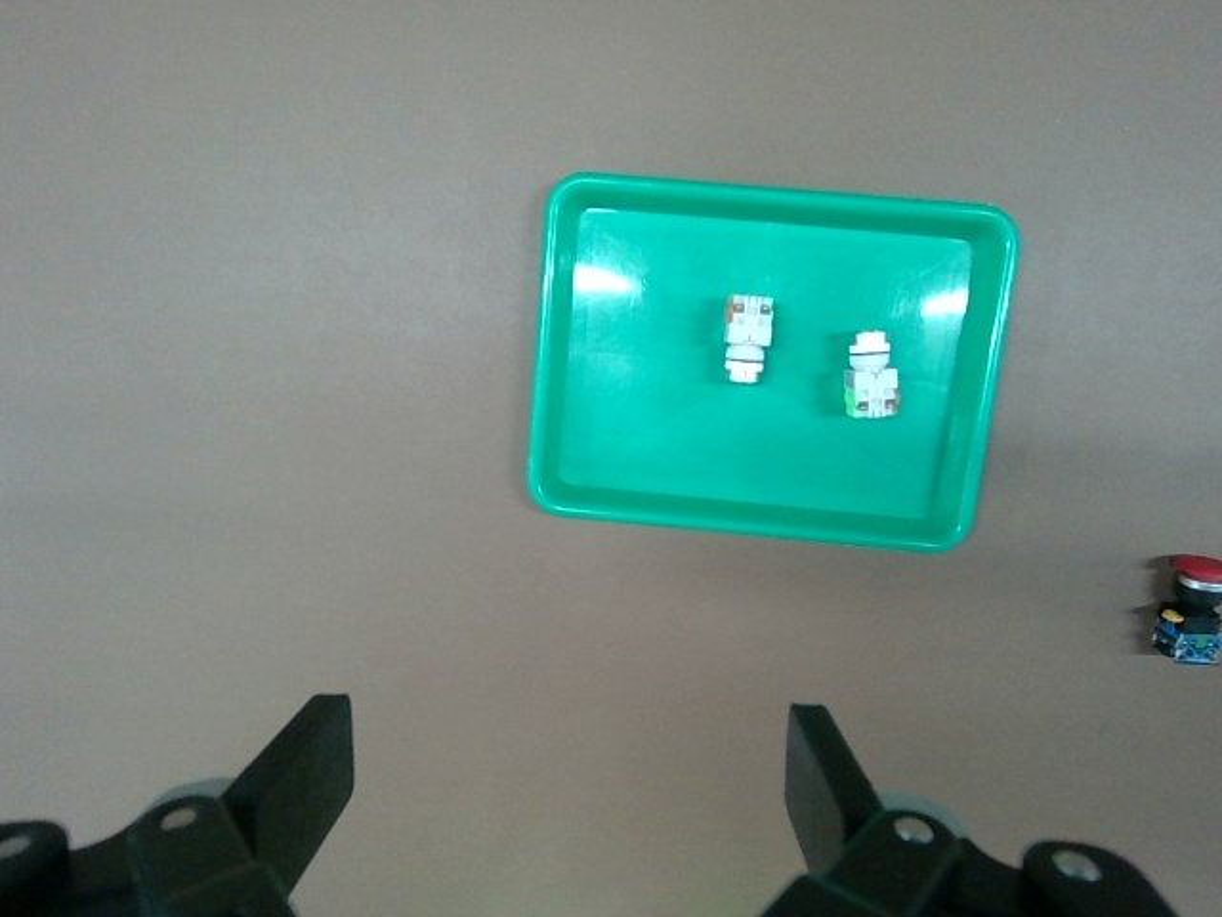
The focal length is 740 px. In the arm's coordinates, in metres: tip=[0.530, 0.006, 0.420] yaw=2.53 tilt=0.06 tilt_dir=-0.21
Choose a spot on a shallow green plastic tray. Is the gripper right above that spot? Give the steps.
Shallow green plastic tray: at (564, 421)
Where the gripper would land: (635, 484)
Error right in the image ≈ -0.055 m
Error up in the image ≈ 0.051 m
Image right, in the arm's axes = (cos(yaw), sin(yaw)) = (cos(2.53), sin(2.53)) = (-0.819, 0.574)
Image up, in the arm's axes = (-sin(yaw), cos(yaw)) = (-0.574, -0.819)
Move = error right × image right + error up × image up = -0.055 × (-0.819, 0.574) + 0.051 × (-0.574, -0.819) = (0.016, -0.073) m
Goal = tip + move = (0.530, 0.006) + (0.016, -0.073) = (0.546, -0.067) m
Distance to move = √(0.016² + (-0.073)²) = 0.075 m
Lined up (within 0.02 m)? 0.075 ≥ 0.02, so no
